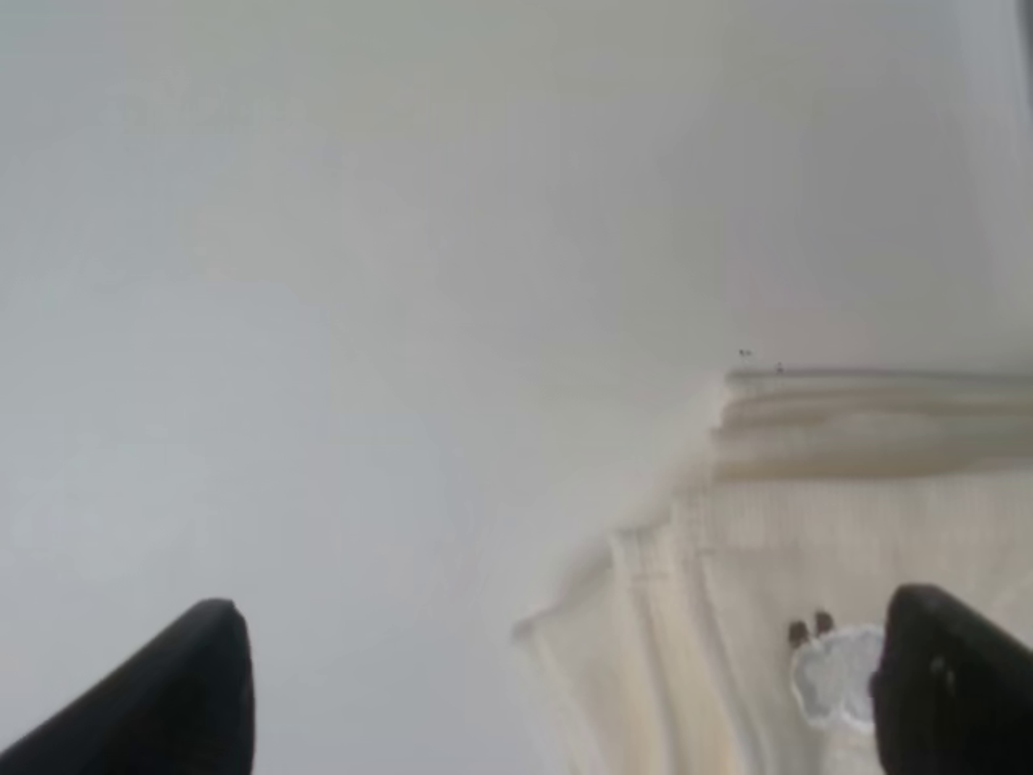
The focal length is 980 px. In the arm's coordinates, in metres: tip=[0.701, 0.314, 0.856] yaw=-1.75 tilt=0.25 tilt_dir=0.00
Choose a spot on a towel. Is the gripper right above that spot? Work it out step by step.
Towel: at (807, 533)
Going straight down, the gripper lands at: (559, 458)
Gap right in the image ≈ 0.055 m
Gap up in the image ≈ -0.016 m
Image right, in the arm's axes = (cos(yaw), sin(yaw)) = (cos(-1.75), sin(-1.75)) = (-0.178, -0.984)
Image up, in the arm's axes = (-sin(yaw), cos(yaw)) = (0.984, -0.178)
Move = gap right × image right + gap up × image up = 0.055 × (-0.178, -0.984) + (-0.016) × (0.984, -0.178) = (-0.026, -0.051) m
Target = tip + move = (0.701, 0.314) + (-0.026, -0.051) = (0.675, 0.263) m
Length of the move = √((-0.026)² + (-0.051)²) = 0.057 m
Lined up (within 0.02 m)? 0.057 ≥ 0.02, so no
